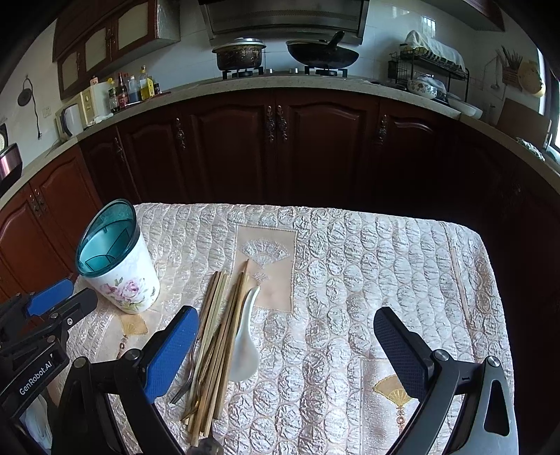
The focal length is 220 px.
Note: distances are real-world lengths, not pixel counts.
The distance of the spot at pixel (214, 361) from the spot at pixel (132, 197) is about 1194 millimetres.
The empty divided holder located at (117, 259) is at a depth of 211 millimetres.
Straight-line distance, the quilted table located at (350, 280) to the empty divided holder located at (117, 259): 326 millimetres.
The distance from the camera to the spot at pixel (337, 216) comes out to 350 millimetres.
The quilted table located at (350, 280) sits 316 millimetres from the camera.
